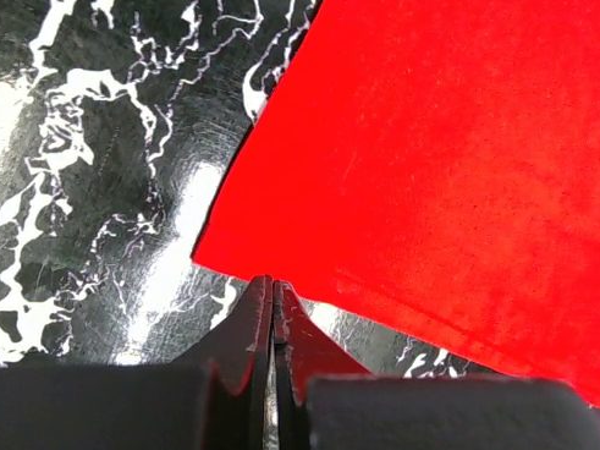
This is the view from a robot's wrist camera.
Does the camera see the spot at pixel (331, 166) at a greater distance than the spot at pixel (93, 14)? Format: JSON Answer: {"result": true}
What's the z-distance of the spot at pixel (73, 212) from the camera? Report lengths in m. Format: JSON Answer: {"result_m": 0.219}
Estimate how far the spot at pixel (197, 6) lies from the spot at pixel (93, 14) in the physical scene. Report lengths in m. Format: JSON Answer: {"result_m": 0.047}
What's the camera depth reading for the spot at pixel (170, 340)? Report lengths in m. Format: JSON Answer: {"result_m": 0.249}
